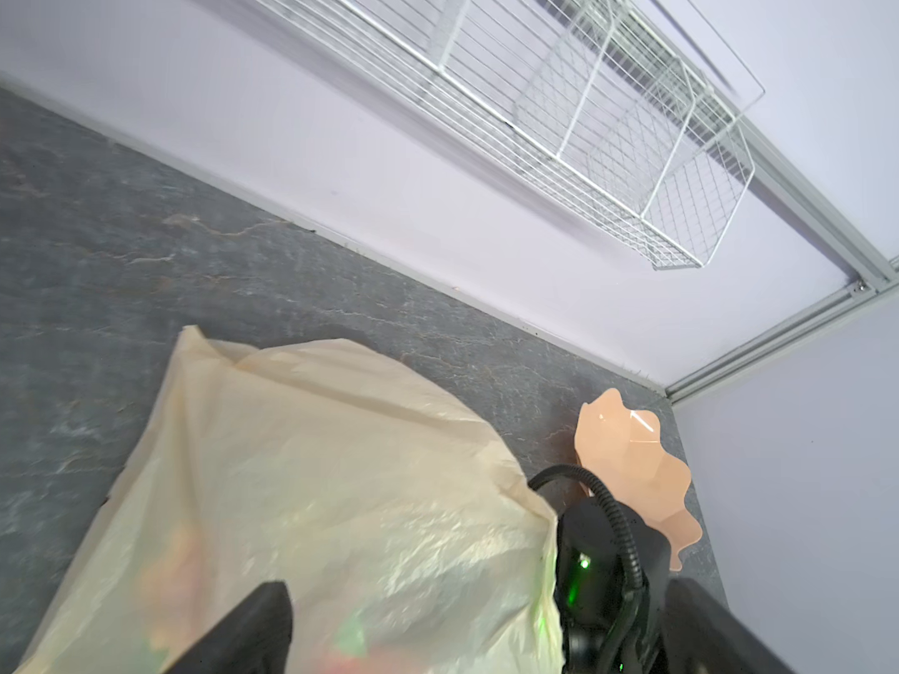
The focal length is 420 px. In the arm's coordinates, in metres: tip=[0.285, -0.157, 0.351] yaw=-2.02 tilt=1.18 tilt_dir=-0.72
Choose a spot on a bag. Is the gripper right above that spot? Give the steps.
Bag: at (315, 505)
Spot straight below the gripper: (220, 673)
Gap right in the image: about 0.012 m
Gap up in the image: about 0.083 m
Image right, in the arm's axes = (cos(yaw), sin(yaw)) = (cos(-2.02), sin(-2.02)) = (-0.434, -0.901)
Image up, in the arm's axes = (-sin(yaw), cos(yaw)) = (0.901, -0.434)
Move = gap right * image right + gap up * image up = 0.012 * (-0.434, -0.901) + 0.083 * (0.901, -0.434) = (0.070, -0.047) m
Goal = tip + move = (0.285, -0.157) + (0.070, -0.047) = (0.355, -0.204) m
Distance to move = sqrt(0.070^2 + (-0.047)^2) = 0.084 m
Lined up (within 0.02 m)? 0.084 >= 0.02, so no
